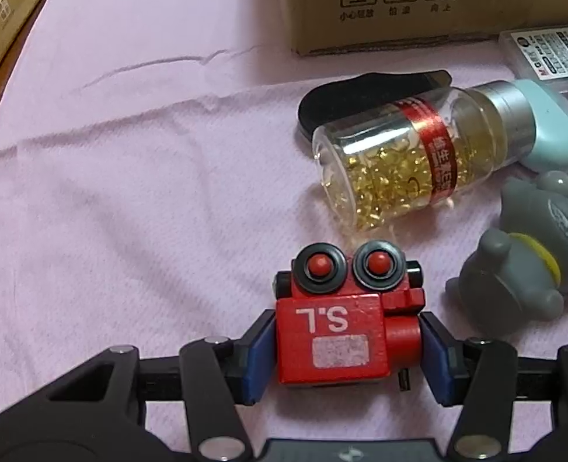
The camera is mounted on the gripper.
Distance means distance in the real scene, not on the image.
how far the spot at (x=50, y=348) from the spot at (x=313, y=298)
0.125 m.
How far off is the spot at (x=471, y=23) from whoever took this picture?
0.227 m.
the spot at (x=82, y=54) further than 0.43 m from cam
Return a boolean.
False
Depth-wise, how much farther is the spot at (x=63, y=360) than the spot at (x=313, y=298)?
0.024 m.
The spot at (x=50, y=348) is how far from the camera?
0.174 m.
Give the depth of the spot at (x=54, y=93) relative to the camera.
0.256 m.
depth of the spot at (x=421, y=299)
0.143 m.
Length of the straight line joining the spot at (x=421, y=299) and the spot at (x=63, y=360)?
0.153 m.
